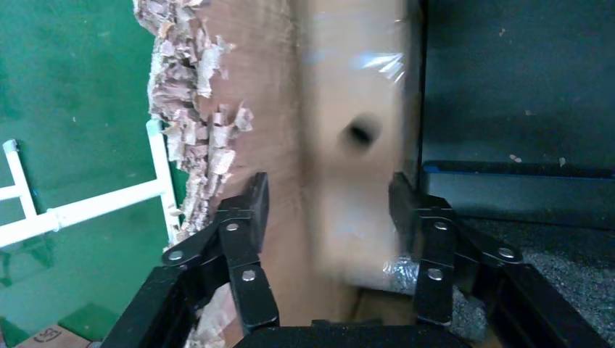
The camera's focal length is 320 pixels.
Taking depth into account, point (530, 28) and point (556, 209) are 14.1 centimetres apart.
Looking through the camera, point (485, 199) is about 26.8 centimetres away.
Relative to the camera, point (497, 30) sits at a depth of 22.9 centimetres.
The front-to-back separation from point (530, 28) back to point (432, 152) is 5.1 centimetres.
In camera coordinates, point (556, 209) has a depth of 25.1 centimetres.
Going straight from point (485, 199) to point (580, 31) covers 13.4 centimetres.
